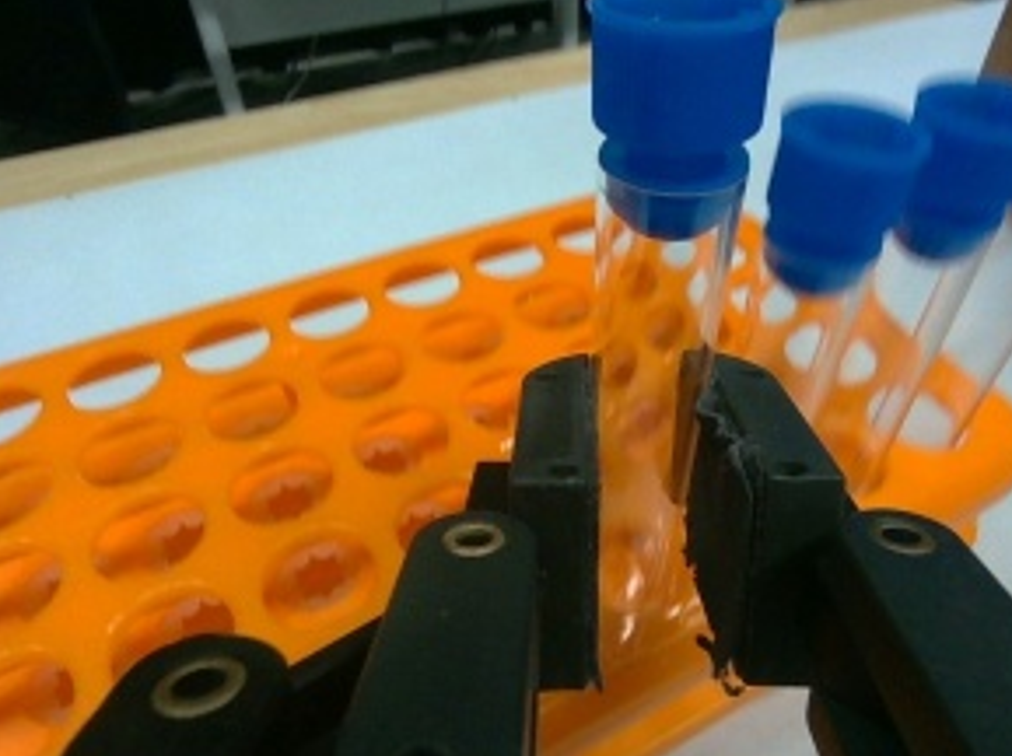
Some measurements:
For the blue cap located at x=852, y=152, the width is 1.4 centimetres.
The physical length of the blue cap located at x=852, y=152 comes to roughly 2.1 centimetres.
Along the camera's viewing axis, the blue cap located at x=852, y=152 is 8.0 centimetres out.
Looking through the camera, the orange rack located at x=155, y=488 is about 13.4 centimetres away.
